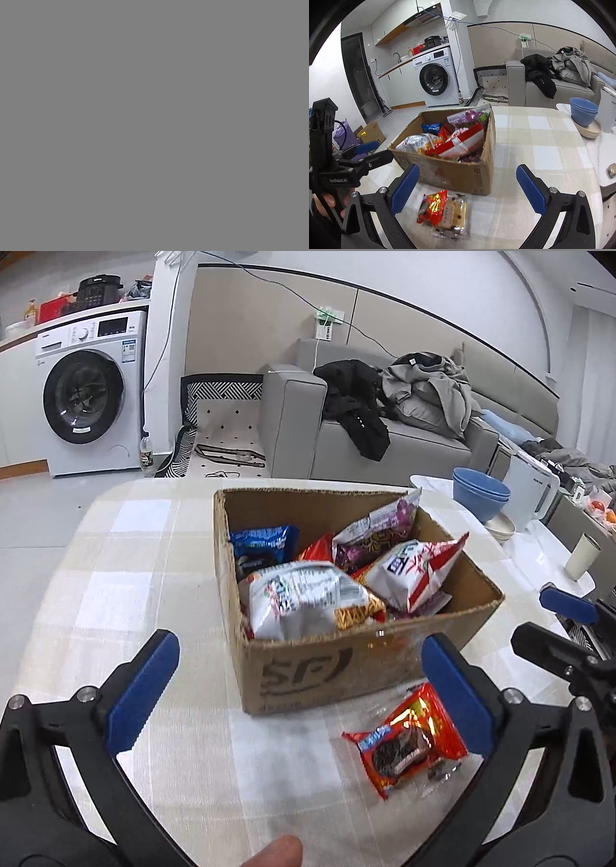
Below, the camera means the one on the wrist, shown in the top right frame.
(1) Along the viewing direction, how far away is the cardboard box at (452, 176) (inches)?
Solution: 7.1
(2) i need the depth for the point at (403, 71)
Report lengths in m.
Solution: 1.690
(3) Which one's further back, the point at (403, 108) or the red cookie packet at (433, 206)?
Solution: point at (403, 108)
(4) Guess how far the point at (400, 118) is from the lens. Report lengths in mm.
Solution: 1873
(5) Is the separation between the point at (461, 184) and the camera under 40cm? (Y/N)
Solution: Y
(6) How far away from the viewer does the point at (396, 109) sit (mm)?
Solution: 2374
